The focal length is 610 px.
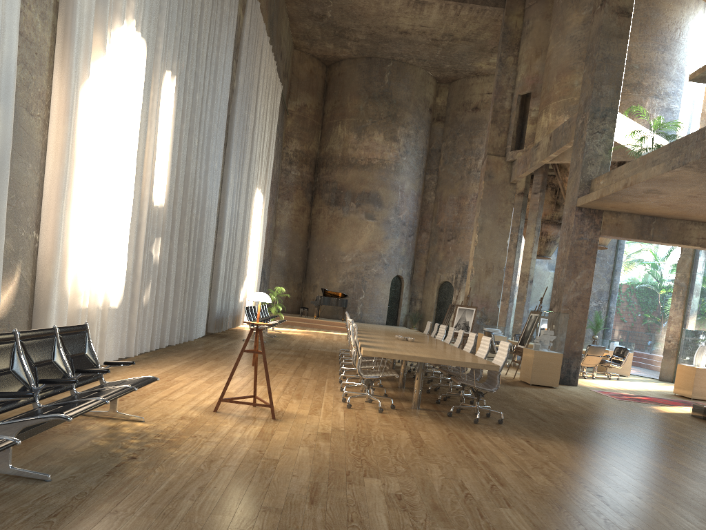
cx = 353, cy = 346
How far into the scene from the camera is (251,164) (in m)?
17.3

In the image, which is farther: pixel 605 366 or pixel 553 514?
pixel 605 366

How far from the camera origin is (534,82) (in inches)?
743

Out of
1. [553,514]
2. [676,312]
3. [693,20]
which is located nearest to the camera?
[553,514]

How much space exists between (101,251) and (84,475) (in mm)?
4209

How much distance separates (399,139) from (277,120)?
6352 millimetres

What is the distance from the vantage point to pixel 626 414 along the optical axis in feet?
32.1

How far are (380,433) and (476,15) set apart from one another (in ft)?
64.7

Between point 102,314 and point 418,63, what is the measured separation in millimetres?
22215

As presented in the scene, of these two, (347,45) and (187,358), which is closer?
(187,358)

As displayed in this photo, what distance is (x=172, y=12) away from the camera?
9.15 metres

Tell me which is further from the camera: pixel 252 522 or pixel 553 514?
pixel 553 514

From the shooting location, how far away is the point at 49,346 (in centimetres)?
468

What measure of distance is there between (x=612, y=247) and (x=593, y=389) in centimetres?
830

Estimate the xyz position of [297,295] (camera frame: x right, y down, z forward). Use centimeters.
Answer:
(-254, -238, 2778)

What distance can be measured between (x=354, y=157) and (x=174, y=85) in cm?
1732

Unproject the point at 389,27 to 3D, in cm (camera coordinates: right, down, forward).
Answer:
(139, -1198, 2277)

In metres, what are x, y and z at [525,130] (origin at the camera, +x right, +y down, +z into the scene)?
(5.93, -7.47, 20.88)

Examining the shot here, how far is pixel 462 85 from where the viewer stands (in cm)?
2680

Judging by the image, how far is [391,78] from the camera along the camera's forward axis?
25.8m

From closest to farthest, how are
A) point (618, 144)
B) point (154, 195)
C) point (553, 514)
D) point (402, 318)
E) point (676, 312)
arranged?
1. point (553, 514)
2. point (154, 195)
3. point (618, 144)
4. point (676, 312)
5. point (402, 318)

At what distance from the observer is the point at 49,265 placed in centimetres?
631

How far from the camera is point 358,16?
72.6 feet
